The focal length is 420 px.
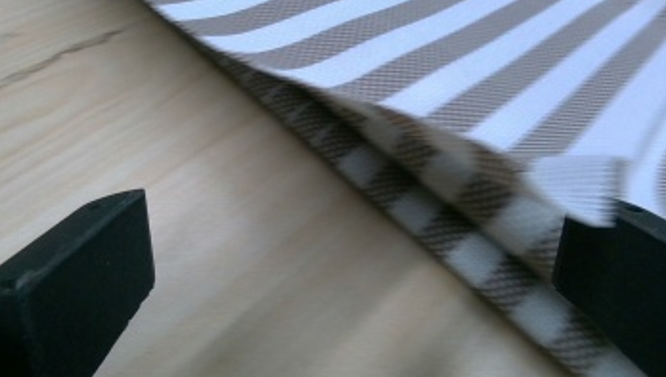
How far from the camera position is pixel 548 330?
0.393ft

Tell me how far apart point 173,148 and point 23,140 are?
52 mm

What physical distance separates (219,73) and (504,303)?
0.132 m

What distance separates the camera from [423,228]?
0.435 ft

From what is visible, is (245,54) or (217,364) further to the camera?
(245,54)

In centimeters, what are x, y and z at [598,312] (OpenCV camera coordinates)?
(4.7, 2.2, 7.6)

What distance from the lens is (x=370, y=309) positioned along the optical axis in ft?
0.417

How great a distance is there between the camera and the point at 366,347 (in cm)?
12.2

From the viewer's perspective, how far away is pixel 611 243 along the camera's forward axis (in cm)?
7.2

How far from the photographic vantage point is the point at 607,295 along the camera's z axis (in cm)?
7.4

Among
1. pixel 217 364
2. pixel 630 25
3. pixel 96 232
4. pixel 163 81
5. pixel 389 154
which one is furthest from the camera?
pixel 630 25

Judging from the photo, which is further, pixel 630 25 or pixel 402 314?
pixel 630 25

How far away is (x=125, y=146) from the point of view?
0.144 m

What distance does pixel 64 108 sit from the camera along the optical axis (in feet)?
0.489

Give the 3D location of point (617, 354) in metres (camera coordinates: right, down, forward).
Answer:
(0.076, 0.044, 0.115)

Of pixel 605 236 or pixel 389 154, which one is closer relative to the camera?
pixel 605 236

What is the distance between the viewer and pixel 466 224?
0.130 m

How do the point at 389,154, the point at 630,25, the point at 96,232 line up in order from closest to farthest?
the point at 96,232, the point at 389,154, the point at 630,25

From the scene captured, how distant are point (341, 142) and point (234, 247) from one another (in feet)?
0.165

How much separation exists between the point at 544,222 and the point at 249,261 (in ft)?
0.277

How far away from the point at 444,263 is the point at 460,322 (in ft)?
0.061

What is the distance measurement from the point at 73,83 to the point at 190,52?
1.82 inches

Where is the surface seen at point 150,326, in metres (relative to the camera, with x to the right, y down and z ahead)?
(-0.052, 0.039, 0.117)
